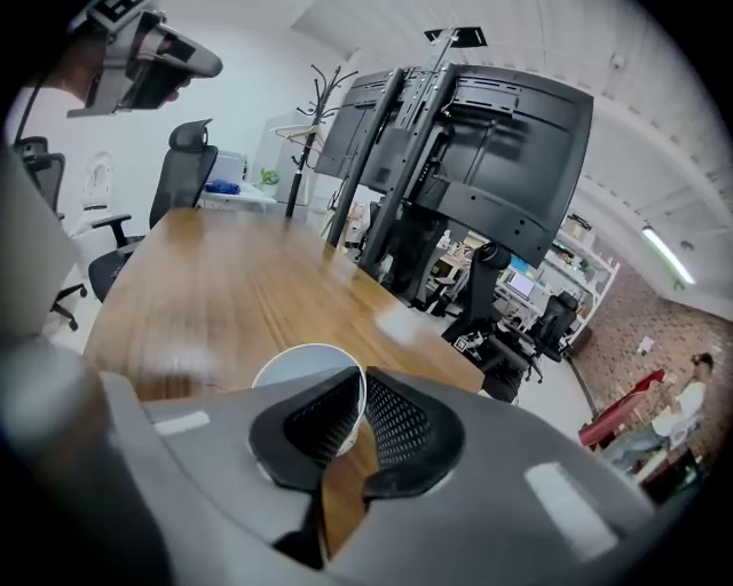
Give the depth of the table at <219, 286> relative to the camera. (in centimeters) Tell me briefly. Estimated at 24.1 centimeters.
Can you tell me whether the spot at <410, 339> or the large black screen stand at <482, 149> is closer to the camera? Tell me briefly. That would be the spot at <410, 339>.
is the camera less than 90 centimeters away from the spot at <393, 199>
Reply YES or NO. YES
Tell me the distance from the viewpoint to the spot at <251, 152>. (in centimeters) Tell me briefly. It's roughly 137.3 centimeters from the lens.
Roughly how far is the spot at <504, 175> from the large black screen stand at <482, 149> in the actual scene? (in centimeters) Tell me briefly. ~10.9 centimeters
